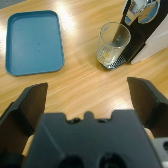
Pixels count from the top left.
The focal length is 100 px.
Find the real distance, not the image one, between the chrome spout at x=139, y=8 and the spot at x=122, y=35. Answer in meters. 0.090
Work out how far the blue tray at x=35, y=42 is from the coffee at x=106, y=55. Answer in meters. 0.238
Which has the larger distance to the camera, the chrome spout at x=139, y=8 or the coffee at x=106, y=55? coffee
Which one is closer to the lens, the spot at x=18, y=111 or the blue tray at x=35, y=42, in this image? spot at x=18, y=111
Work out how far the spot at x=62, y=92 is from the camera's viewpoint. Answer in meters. 0.300
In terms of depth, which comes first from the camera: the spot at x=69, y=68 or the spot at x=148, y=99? spot at x=148, y=99
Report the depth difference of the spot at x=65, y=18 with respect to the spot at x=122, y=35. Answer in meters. 0.111
